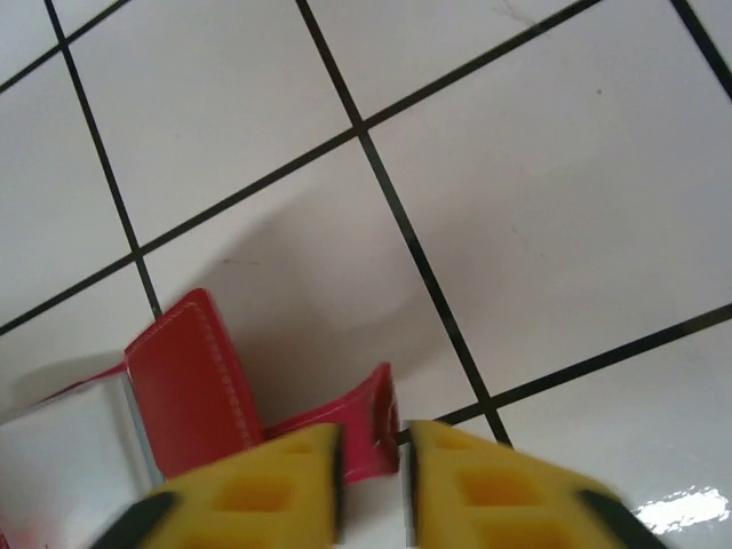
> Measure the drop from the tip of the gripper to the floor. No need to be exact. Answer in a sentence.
The drop is 54 millimetres.
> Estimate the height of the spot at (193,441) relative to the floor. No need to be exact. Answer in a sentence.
It's 22 millimetres up.
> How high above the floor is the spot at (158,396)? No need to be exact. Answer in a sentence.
Its height is 19 millimetres.
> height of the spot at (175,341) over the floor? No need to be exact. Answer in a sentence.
Its height is 29 millimetres.
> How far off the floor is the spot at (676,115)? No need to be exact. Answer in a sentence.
It's 0 millimetres up.
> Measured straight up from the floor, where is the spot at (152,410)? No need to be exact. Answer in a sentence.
Its height is 16 millimetres.
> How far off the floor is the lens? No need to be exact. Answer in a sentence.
The camera is at 146 millimetres.
